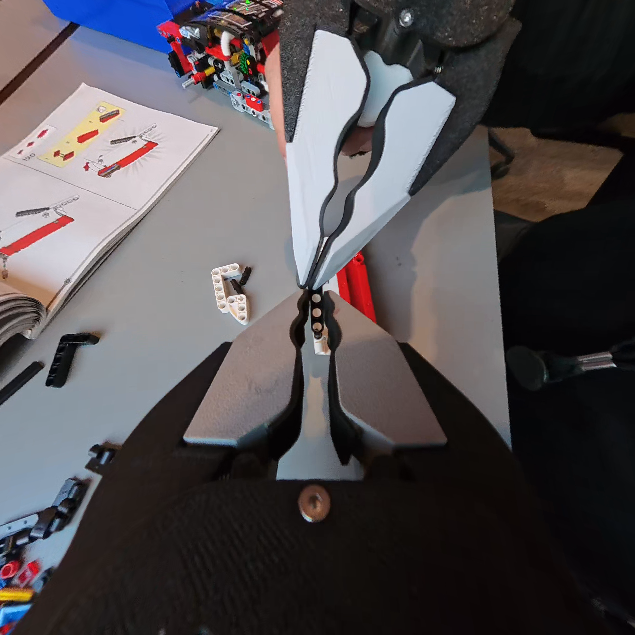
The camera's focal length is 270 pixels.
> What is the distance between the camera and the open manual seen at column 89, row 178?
27.2 centimeters
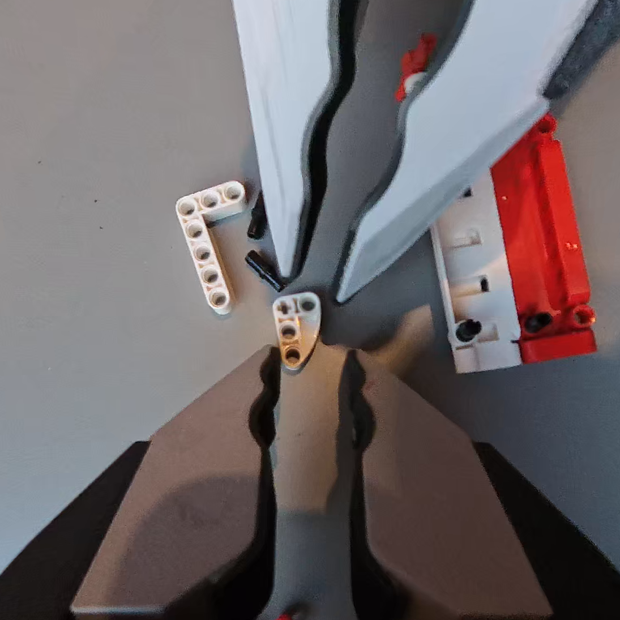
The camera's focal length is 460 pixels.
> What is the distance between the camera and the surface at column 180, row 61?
18.2 centimeters
